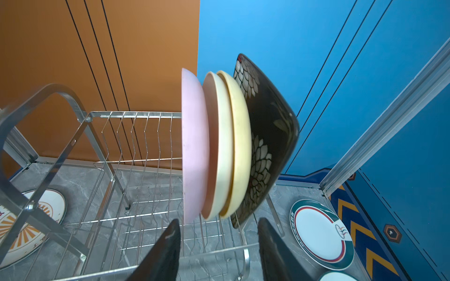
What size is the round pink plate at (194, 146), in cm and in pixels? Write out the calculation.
Real size ≈ 14.9 cm
Opposite edges: (194, 75), (196, 216)
Size in pixels = √((196 − 194)² + (216 − 75)²) = 141 px
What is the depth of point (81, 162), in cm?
61.1
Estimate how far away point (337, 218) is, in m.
0.557
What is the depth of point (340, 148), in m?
0.584
